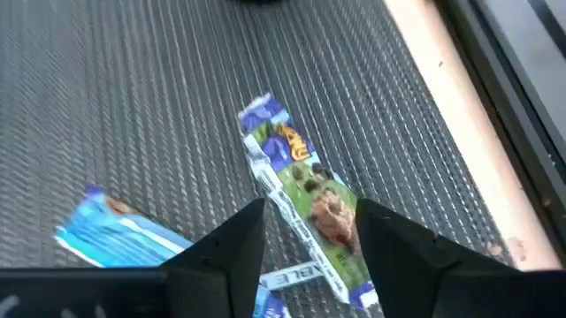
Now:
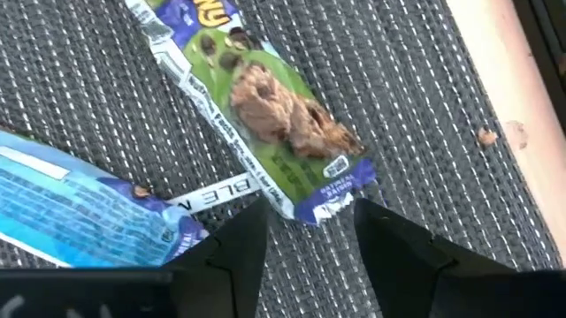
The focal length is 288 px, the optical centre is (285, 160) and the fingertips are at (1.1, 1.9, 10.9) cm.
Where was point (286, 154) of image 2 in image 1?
[347, 254]
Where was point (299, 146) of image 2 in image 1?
[356, 249]
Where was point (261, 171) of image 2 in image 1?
[328, 265]
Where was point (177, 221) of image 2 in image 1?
[261, 297]
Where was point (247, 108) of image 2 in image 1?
[321, 219]
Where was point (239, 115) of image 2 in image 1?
[314, 223]
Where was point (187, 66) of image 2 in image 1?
[279, 184]
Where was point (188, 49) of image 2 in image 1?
[283, 174]
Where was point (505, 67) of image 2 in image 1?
[503, 196]
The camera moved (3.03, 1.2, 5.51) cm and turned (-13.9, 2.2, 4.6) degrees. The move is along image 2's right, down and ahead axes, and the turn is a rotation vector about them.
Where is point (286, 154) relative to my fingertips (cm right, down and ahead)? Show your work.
Same point in image 1: (347, 254)
Lens distortion: small
Without the rotation = (347, 254) rotated by (13.9, -2.2, -4.6) degrees = (337, 176)
Parallax in x = 337 − 286 = 51 px
Pixels from centre = 337 − 285 = 52 px
Depth = (focal length × move right − pixels from centre × move ahead) ÷ parallax = (288 × 3.03 − 52 × 5.51) ÷ 51 = (872.64 − 286.52) ÷ 51 = 586.12 ÷ 51 = 11.5 cm
Right of the camera = (x − centre x) × depth ÷ focal length = (286 − 285) × 11.5 ÷ 288 = 0.0 cm
Down from the camera = (y − centre y) × depth ÷ focal length = (154 − 160) × 11.5 ÷ 288 = -0.2 cm
From the fingertips = (right, down, depth) − fingertips = (0.0, -0.2, 11.5) − (1.1, 1.9, 10.9) = (-1.1, -2.1, 0.6) cm
Is that point where the fingertips would close? maybe
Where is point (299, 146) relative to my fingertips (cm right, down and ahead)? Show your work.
Same point in image 1: (356, 249)
Lens distortion: small
Without the rotation = (356, 249) rotated by (13.9, -2.2, -4.6) degrees = (346, 171)
Parallax in x = 346 − 299 = 47 px
Pixels from centre = 346 − 285 = 61 px
Depth = (focal length × move right − pixels from centre × move ahead) ÷ parallax = (288 × 3.03 − 61 × 5.51) ÷ 47 = (872.64 − 336.11) ÷ 47 = 536.53 ÷ 47 = 11.4 cm
Right of the camera = (x − centre x) × depth ÷ focal length = (299 − 285) × 11.4 ÷ 288 = 0.6 cm
Down from the camera = (y − centre y) × depth ÷ focal length = (146 − 160) × 11.4 ÷ 288 = -0.6 cm
From the fingertips = (right, down, depth) − fingertips = (0.6, -0.6, 11.4) − (1.1, 1.9, 10.9) = (-0.5, -2.5, 0.5) cm
Is that point where the fingertips would close? no
